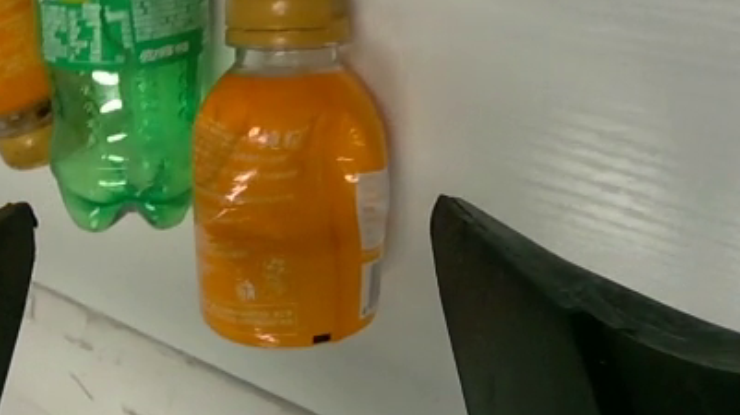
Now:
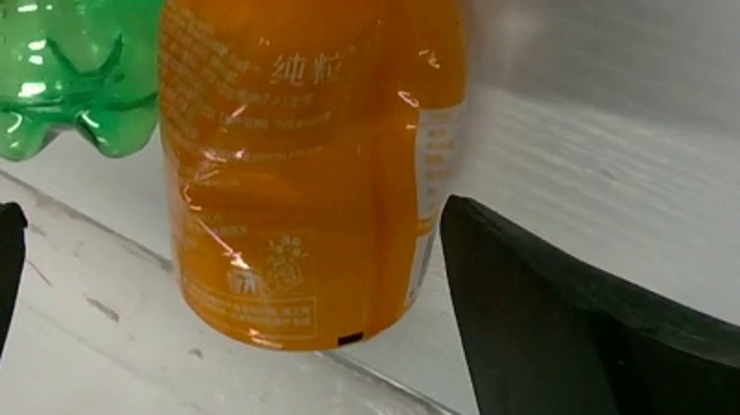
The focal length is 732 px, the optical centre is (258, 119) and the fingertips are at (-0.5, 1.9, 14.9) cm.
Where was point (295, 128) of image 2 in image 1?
[275, 179]
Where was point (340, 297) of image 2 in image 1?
[312, 304]
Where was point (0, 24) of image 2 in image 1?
[94, 138]
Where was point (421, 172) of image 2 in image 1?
[361, 216]
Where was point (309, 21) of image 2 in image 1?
[282, 112]
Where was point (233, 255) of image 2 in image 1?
[239, 273]
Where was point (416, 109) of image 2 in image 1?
[353, 171]
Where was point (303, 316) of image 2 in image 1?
[288, 317]
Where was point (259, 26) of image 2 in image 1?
[252, 118]
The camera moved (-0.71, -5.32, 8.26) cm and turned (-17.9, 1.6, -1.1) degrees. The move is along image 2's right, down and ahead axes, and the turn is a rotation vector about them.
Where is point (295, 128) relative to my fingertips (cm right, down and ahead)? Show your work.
Same point in image 1: (275, 179)
Lens distortion: small
Corrected for the turn = (275, 179) rotated by (17.9, -1.6, 1.1) degrees = (256, -53)
Disparity in y = -53 - 128 = -181 px
Pixels from centre = -53 - 119 = -172 px
Depth = (focal length * move down - pixels from centre * move ahead) / disparity = (732 * (-5.32) - (-172) * 8.26) / (-181) = (-3894.24 - (-1420.72)) / (-181) = -2473.52 / (-181) = 13.7 cm
Right of the camera = (x - centre x) * depth / focal length = (295 - 258) * 13.7 / 732 = 0.7 cm
Down from the camera = (y - centre y) * depth / focal length = (128 - 119) * 13.7 / 732 = 0.2 cm
From the fingertips = (right, down, depth) - fingertips = (0.7, 0.2, 13.7) - (-0.5, 1.9, 14.9) = (1.2, -1.7, -1.2) cm
Between the fingers? no
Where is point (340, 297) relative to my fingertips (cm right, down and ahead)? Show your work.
Same point in image 1: (312, 304)
Lens distortion: small
Corrected for the turn = (312, 304) rotated by (17.9, -1.6, 1.1) degrees = (289, 72)
Disparity in y = 72 - 297 = -225 px
Pixels from centre = 72 - 119 = -47 px
Depth = (focal length * move down - pixels from centre * move ahead) / disparity = (732 * (-5.32) - (-47) * 8.26) / (-225) = (-3894.24 - (-388.22)) / (-225) = -3506.02 / (-225) = 15.6 cm
Right of the camera = (x - centre x) * depth / focal length = (340 - 258) * 15.6 / 732 = 1.7 cm
Down from the camera = (y - centre y) * depth / focal length = (297 - 119) * 15.6 / 732 = 3.8 cm
From the fingertips = (right, down, depth) - fingertips = (1.7, 3.8, 15.6) - (-0.5, 1.9, 14.9) = (2.2, 1.9, 0.7) cm
Between the fingers? maybe
